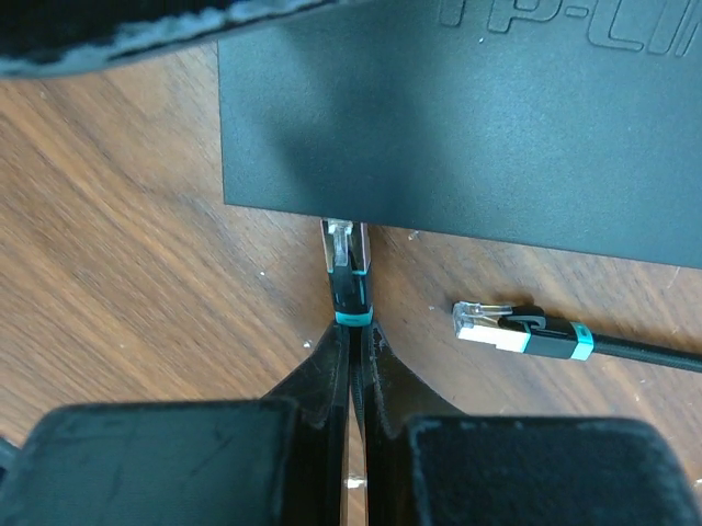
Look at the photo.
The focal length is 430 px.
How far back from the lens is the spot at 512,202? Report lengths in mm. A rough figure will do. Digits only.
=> 98
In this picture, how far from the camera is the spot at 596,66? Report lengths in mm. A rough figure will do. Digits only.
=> 82
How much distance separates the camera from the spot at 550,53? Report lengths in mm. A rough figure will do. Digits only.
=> 82
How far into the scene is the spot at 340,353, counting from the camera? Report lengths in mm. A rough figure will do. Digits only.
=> 107
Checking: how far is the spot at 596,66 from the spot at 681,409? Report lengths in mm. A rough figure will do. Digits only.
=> 141
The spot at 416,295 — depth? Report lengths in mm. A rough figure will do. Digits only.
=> 143
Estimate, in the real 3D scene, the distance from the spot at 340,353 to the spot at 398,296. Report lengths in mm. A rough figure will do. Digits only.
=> 42
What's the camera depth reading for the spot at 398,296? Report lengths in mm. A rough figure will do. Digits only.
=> 144
